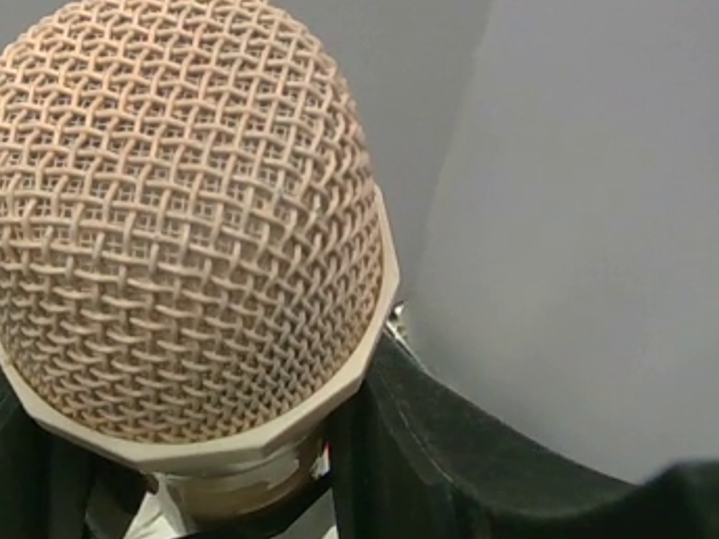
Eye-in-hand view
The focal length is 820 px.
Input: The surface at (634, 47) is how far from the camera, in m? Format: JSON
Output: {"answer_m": 0.316}
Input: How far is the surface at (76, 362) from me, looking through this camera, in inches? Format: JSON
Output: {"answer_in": 3.3}
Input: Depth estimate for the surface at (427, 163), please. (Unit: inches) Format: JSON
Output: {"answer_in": 17.0}
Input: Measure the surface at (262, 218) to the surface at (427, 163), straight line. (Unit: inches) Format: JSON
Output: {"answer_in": 14.1}
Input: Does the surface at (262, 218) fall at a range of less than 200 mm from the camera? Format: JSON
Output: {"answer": true}
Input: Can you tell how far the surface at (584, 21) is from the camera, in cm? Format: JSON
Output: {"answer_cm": 32.9}
